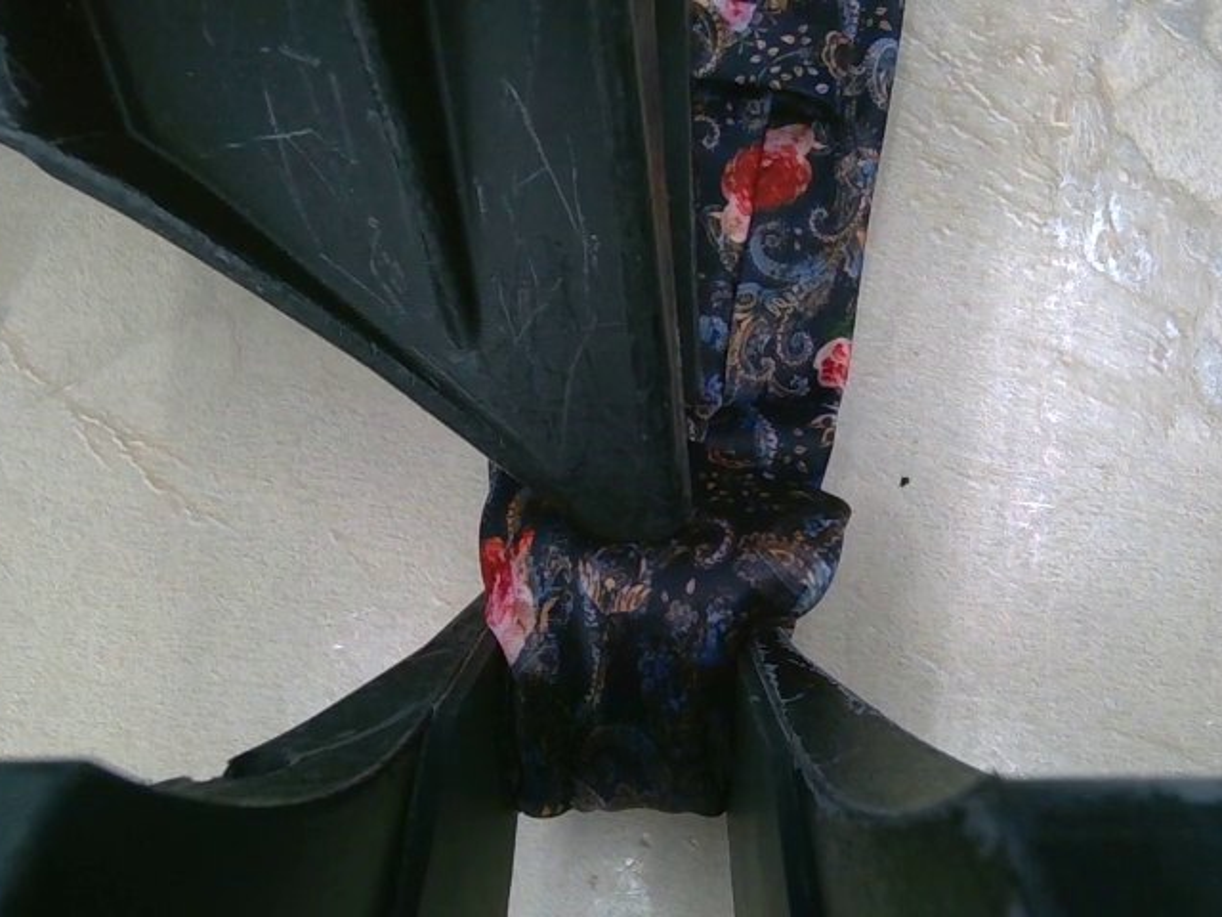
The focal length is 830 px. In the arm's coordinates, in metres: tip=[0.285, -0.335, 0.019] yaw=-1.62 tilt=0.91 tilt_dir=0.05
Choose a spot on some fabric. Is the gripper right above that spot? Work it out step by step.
Fabric: at (621, 619)
Where the gripper would land: (627, 597)
Gap right in the image ≈ 0.005 m
Gap up in the image ≈ 0.000 m
Image right, in the arm's axes = (cos(yaw), sin(yaw)) = (cos(-1.62), sin(-1.62)) = (-0.049, -0.999)
Image up, in the arm's axes = (-sin(yaw), cos(yaw)) = (0.999, -0.049)
Move = gap right * image right + gap up * image up = 0.005 * (-0.049, -0.999) + 0.000 * (0.999, -0.049) = (0.000, -0.005) m
New position = tip + move = (0.285, -0.335) + (0.000, -0.005) = (0.285, -0.340) m
Length of the move = sqrt(0.000^2 + (-0.005)^2) = 0.005 m
Lined up (within 0.02 m)? 0.005 < 0.02, so yes
